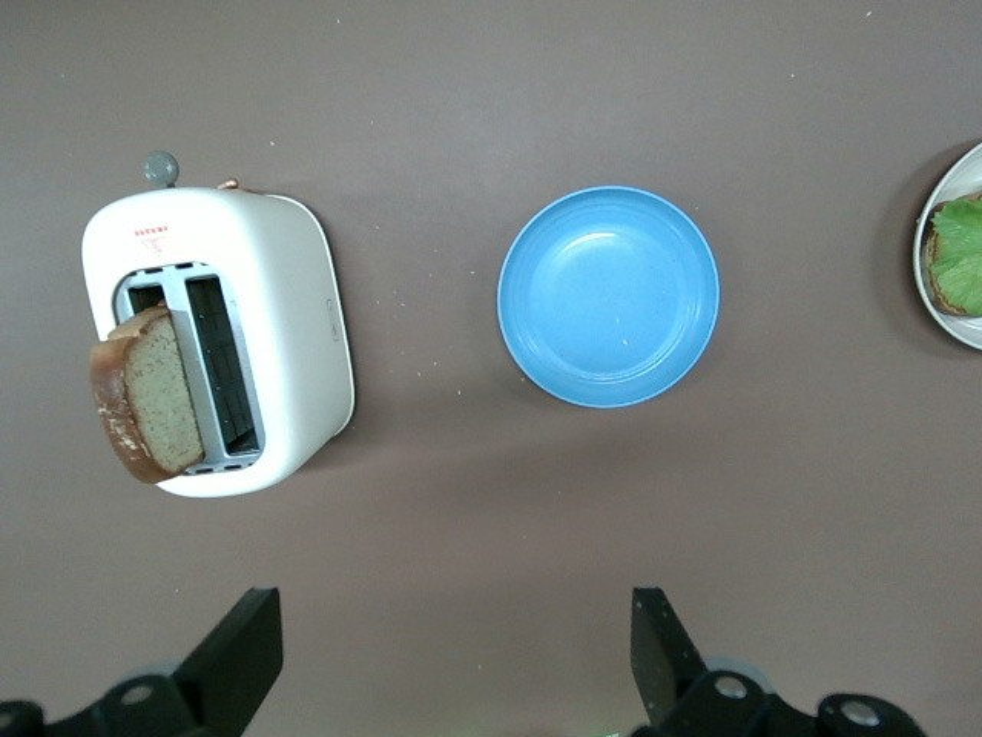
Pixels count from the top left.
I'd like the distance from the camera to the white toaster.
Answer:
403 mm
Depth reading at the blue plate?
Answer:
549 mm
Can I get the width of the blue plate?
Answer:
197 mm
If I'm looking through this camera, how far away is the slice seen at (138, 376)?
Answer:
369 mm
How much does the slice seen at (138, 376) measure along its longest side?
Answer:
103 mm
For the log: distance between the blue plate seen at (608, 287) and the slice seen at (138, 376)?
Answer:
382 mm
